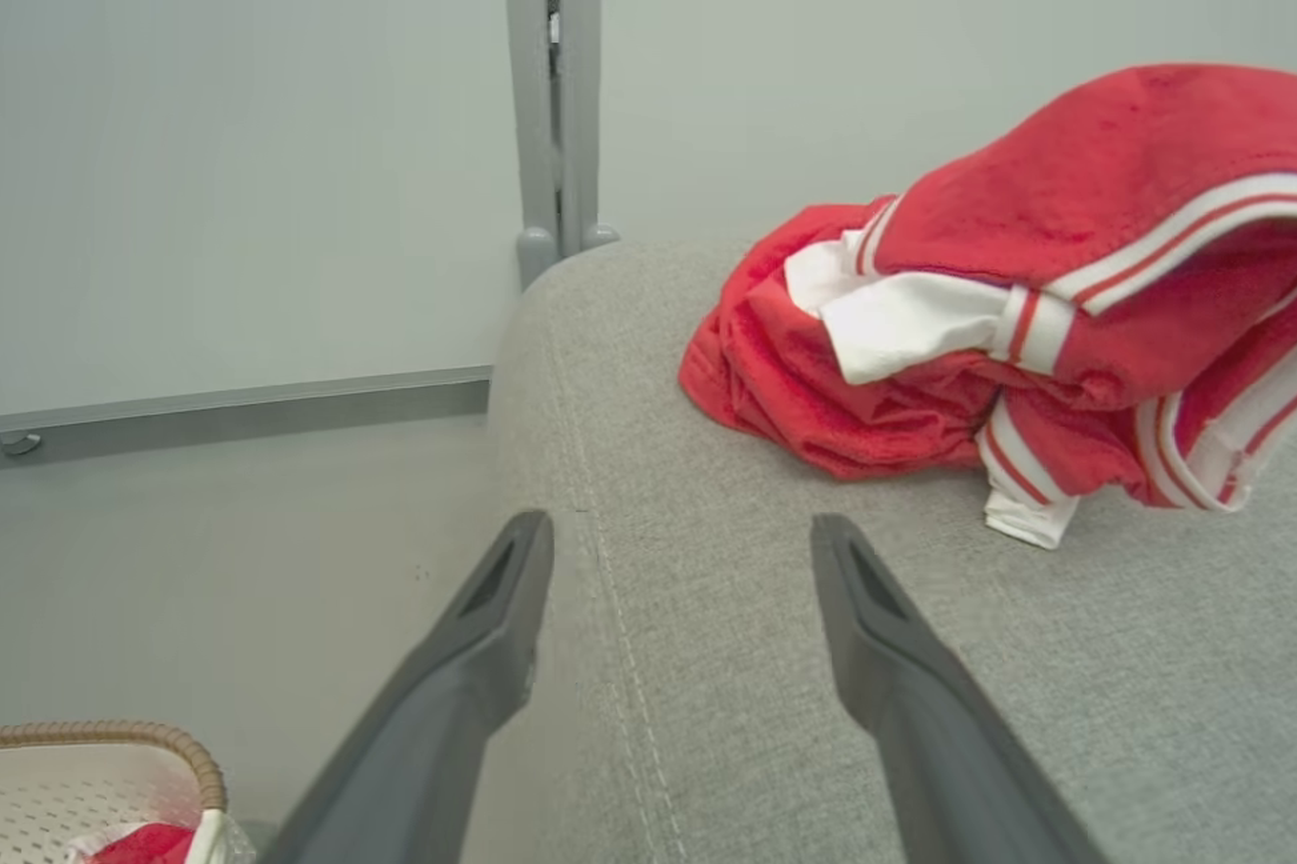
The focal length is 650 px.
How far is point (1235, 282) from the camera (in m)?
0.158
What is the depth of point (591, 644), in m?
0.220
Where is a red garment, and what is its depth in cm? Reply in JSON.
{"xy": [1103, 304], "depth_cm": 16.9}
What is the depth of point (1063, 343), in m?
0.179
